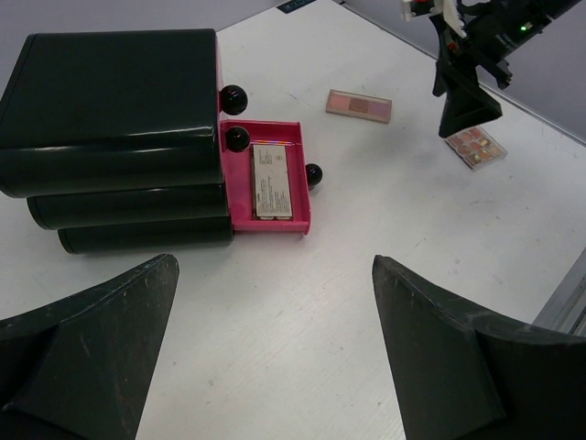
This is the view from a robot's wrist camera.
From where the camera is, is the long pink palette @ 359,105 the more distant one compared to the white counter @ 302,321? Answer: yes
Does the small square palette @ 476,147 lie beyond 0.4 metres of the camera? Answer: yes
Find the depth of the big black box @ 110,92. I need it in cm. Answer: 33 centimetres or so.
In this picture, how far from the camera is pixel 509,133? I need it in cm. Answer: It's roughly 58 centimetres from the lens.
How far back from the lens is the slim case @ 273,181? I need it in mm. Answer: Depth: 481 millimetres.
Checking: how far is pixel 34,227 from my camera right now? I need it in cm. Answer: 46 centimetres.
